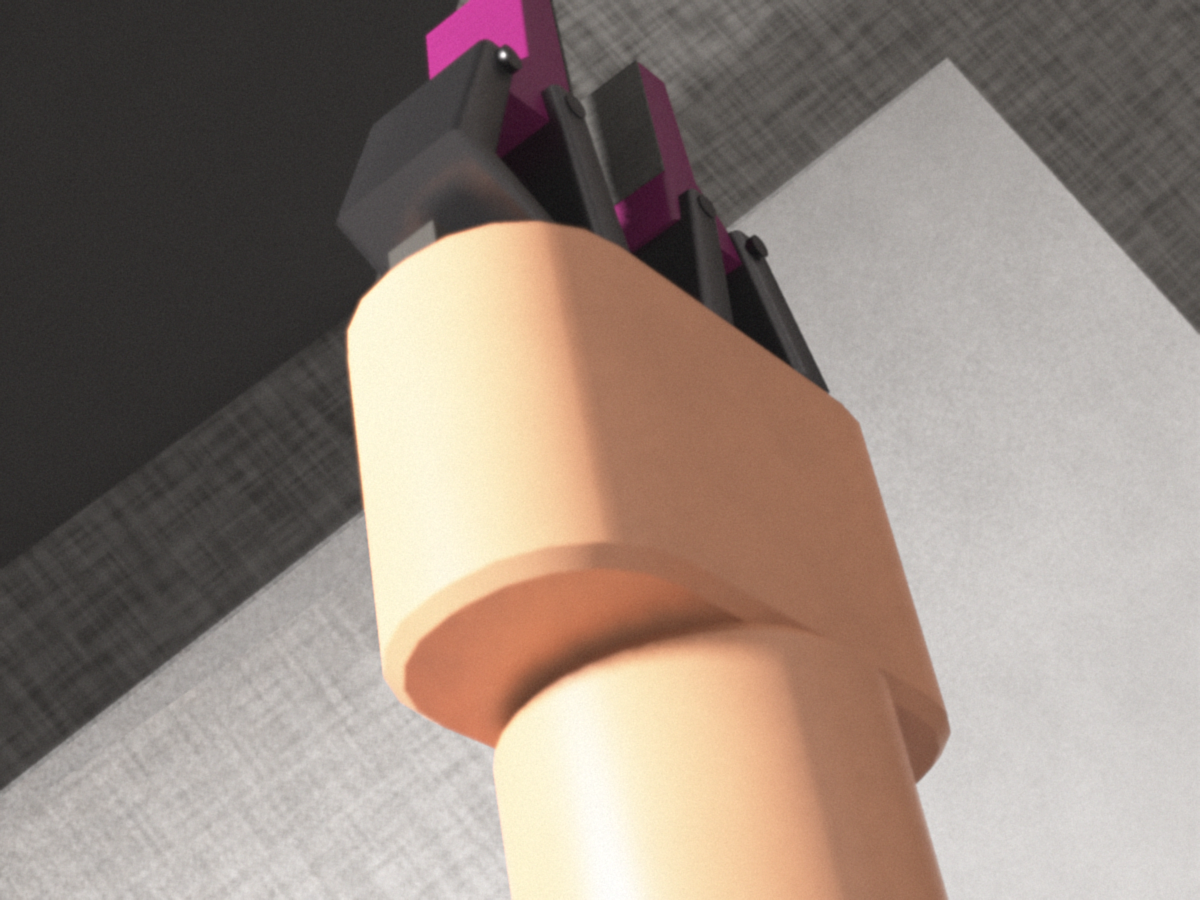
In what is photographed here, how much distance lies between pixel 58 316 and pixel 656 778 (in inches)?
33.02

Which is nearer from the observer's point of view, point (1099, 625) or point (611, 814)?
point (611, 814)

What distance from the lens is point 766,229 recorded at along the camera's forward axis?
726 millimetres

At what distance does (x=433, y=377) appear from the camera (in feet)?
0.862

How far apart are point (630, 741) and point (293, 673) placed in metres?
0.406

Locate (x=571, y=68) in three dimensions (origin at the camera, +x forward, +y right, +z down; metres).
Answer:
(1.553, -0.022, -0.292)

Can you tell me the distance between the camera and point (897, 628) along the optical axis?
289 millimetres

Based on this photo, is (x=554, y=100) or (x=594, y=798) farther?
(x=554, y=100)

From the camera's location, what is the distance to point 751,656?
251mm

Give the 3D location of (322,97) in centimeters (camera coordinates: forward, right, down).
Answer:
(103.8, -14.2, -18.0)

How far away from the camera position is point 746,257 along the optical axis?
34.9 cm

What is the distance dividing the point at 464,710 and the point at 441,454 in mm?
35

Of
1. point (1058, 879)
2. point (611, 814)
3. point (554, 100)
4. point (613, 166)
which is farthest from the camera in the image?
point (1058, 879)

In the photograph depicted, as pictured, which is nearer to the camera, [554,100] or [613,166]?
[554,100]

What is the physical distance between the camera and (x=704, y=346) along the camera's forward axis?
0.940 ft

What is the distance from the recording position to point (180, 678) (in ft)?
2.073

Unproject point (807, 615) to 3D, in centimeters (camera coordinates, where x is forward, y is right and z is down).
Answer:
(26.8, 2.7, 2.2)

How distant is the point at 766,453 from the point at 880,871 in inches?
2.68

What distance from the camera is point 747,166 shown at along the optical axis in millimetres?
1560

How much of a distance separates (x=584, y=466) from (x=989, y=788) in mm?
463

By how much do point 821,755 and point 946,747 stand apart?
1.472 ft

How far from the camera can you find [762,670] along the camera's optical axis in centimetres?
25.0

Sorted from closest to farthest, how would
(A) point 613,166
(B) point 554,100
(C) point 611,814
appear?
(C) point 611,814 < (B) point 554,100 < (A) point 613,166
